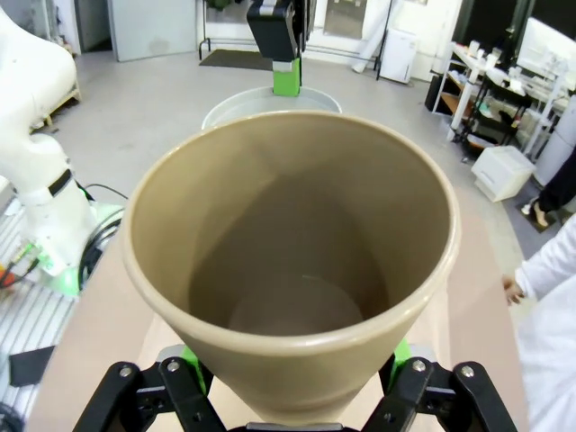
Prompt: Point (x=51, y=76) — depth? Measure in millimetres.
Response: Depth: 368 mm.

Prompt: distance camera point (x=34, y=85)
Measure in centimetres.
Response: I'd estimate 33.7 cm.

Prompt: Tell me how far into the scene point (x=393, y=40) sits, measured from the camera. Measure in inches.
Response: I'd estimate 121.4 in.

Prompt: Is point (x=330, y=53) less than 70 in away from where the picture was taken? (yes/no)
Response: No

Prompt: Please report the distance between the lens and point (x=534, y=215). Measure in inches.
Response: Approximately 75.6 in.

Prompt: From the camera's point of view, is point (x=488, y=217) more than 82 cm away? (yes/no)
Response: Yes

